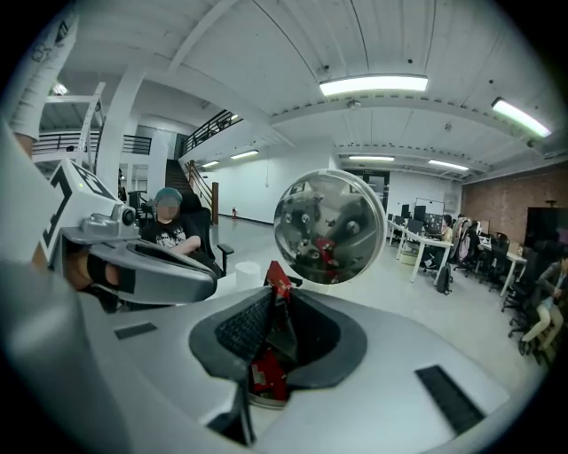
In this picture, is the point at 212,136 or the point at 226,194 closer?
the point at 212,136

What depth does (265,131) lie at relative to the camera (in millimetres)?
2694

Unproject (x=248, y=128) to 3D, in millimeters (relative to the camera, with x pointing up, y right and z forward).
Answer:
(2371, -818, 2824)

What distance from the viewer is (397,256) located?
2605 millimetres

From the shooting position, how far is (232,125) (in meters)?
2.970

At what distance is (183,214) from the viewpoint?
3.318 ft

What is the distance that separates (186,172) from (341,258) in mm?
6869

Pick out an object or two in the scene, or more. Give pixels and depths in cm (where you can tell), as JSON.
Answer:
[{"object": "lid", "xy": [333, 226], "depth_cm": 11.9}, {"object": "tea bag", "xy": [269, 368]}]

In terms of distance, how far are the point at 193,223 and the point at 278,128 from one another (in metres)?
2.812

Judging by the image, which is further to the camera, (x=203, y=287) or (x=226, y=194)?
(x=226, y=194)

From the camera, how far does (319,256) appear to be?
5.26 inches

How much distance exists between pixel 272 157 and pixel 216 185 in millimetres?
1916

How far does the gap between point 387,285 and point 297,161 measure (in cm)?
349.8

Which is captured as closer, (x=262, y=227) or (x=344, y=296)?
(x=344, y=296)

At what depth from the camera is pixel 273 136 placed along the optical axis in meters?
3.313

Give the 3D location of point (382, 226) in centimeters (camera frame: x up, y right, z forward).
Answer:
(-0.2, 8.8, 10.2)

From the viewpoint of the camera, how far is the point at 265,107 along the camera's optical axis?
6.739ft

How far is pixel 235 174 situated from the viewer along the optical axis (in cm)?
484.6
